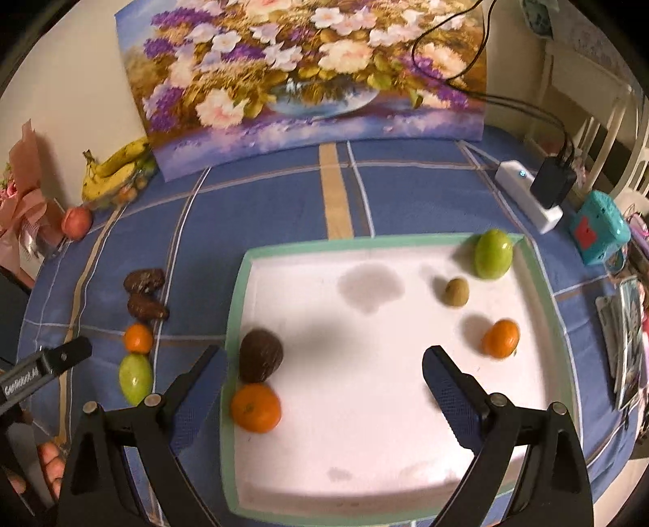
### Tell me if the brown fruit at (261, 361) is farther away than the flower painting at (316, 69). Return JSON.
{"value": false}

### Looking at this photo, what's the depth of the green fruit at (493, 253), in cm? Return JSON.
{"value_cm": 18.1}

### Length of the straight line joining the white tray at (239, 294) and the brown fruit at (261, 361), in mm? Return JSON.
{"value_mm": 64}

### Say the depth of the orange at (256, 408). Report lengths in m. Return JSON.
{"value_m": 0.151}

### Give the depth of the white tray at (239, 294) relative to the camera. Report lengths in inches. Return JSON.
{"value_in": 8.2}

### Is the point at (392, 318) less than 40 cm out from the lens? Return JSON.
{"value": true}

